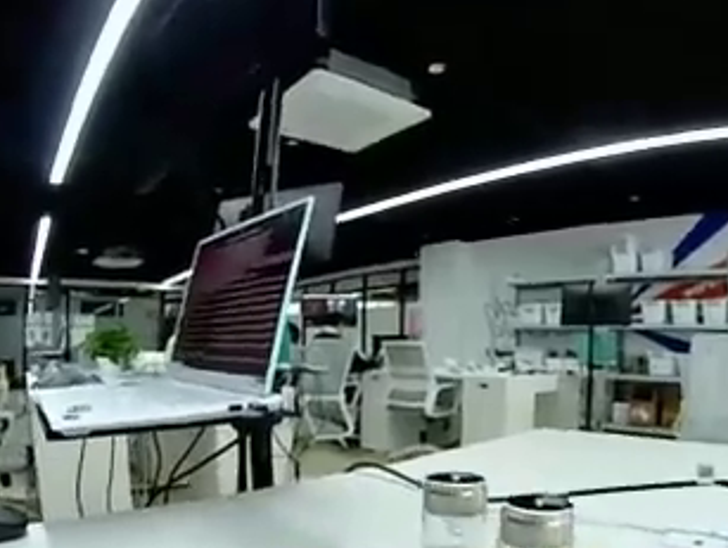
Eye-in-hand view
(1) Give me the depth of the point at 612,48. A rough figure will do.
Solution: 2.89 m.
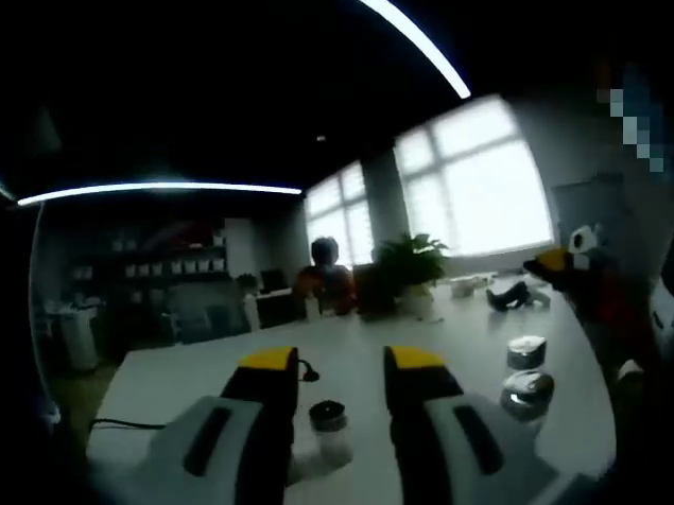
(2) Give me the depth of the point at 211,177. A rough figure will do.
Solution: 3.62 m.
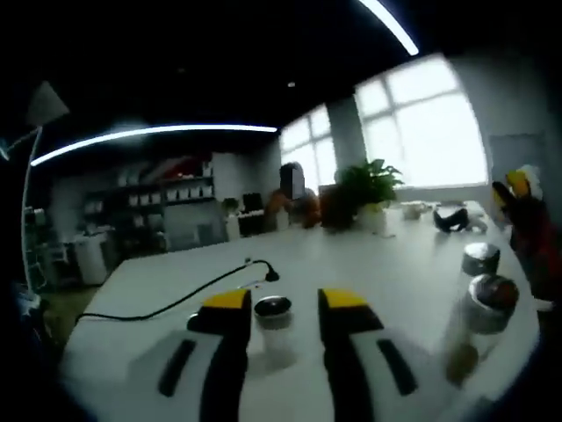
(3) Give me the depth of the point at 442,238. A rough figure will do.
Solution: 0.50 m.
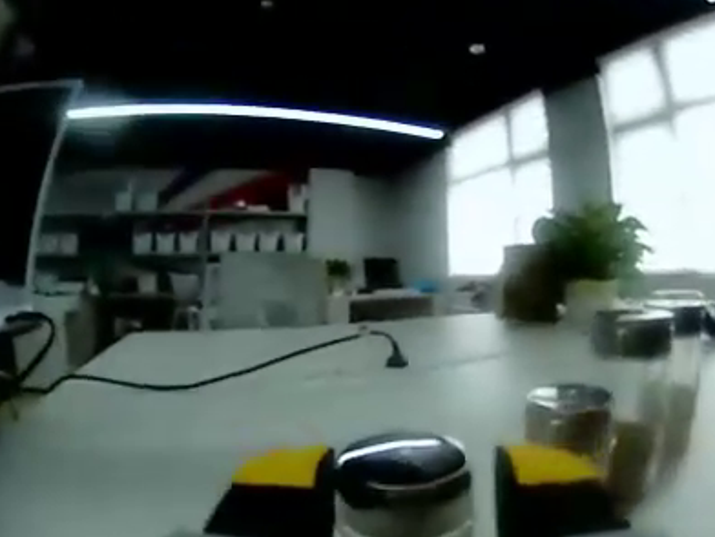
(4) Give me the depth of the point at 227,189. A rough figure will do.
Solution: 5.46 m.
